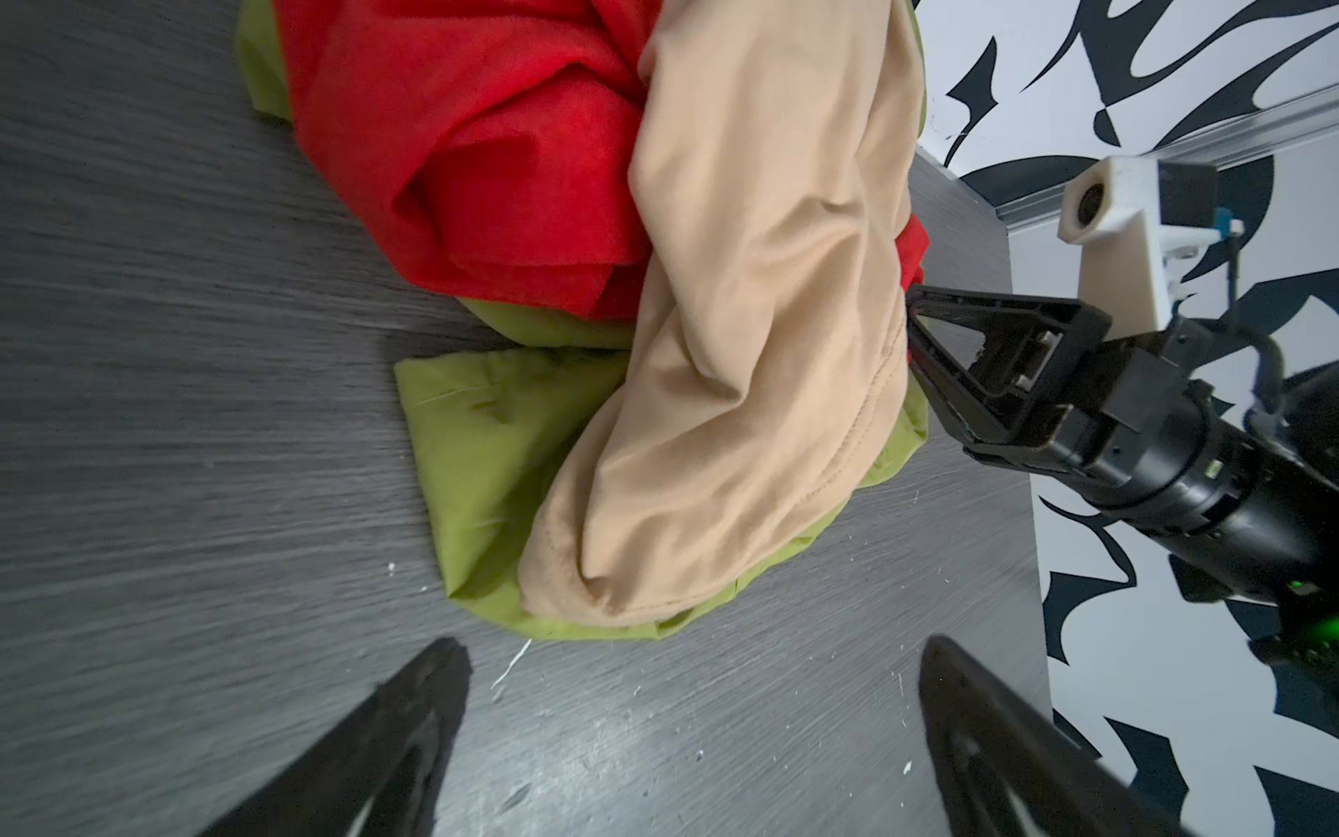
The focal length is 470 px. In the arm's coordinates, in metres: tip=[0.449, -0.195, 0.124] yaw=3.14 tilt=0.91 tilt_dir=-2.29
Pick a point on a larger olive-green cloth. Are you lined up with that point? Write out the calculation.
Larger olive-green cloth: at (499, 411)
Going straight down, the gripper lands at: (537, 610)
Gap right in the picture ≈ -0.011 m
Gap up in the picture ≈ 0.059 m
Picture right, in the arm's axes = (cos(yaw), sin(yaw)) = (cos(3.14), sin(3.14)) = (-1.000, 0.002)
Picture up, in the arm's axes = (-sin(yaw), cos(yaw)) = (-0.002, -1.000)
Move = gap right × picture right + gap up × picture up = -0.011 × (-1.000, 0.002) + 0.059 × (-0.002, -1.000) = (0.011, -0.059) m
Target = tip + move = (0.449, -0.195) + (0.011, -0.059) = (0.460, -0.254) m
Distance to move = √(0.011² + (-0.059)²) = 0.060 m
Lined up (within 0.02 m)? 0.060 ≥ 0.02, so no
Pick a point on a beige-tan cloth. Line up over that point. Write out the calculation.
Beige-tan cloth: at (736, 437)
Going straight down, the gripper lands at: (537, 610)
Gap right in the picture ≈ 0.036 m
Gap up in the picture ≈ 0.048 m
Picture right, in the arm's axes = (cos(yaw), sin(yaw)) = (cos(3.14), sin(3.14)) = (-1.000, 0.002)
Picture up, in the arm's axes = (-sin(yaw), cos(yaw)) = (-0.002, -1.000)
Move = gap right × picture right + gap up × picture up = 0.036 × (-1.000, 0.002) + 0.048 × (-0.002, -1.000) = (-0.036, -0.048) m
Target = tip + move = (0.449, -0.195) + (-0.036, -0.048) = (0.413, -0.243) m
Distance to move = √((-0.036)² + (-0.048)²) = 0.060 m
Lined up before moving (within 0.02 m)? 0.060 ≥ 0.02, so no
